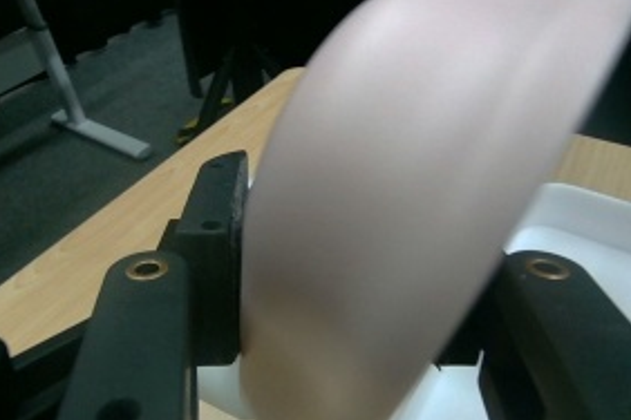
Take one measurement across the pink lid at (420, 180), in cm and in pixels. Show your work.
Actual size ≈ 3.5 cm
Edge pixels: (290, 103), (509, 233)
Size in pixels = sqrt((509 - 290)^2 + (233 - 103)^2) = 255 px
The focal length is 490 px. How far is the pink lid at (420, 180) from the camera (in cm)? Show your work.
Distance from the camera = focal length * actual size / size in pixels = 490 * 3.5 / 255 = 6.7 cm
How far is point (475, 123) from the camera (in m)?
0.061
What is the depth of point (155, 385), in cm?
5.5
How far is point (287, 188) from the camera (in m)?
0.071
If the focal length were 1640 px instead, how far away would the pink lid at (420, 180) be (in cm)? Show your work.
Distance from the camera = focal length * actual size / size in pixels = 1640 * 3.5 / 255 = 22.5 cm
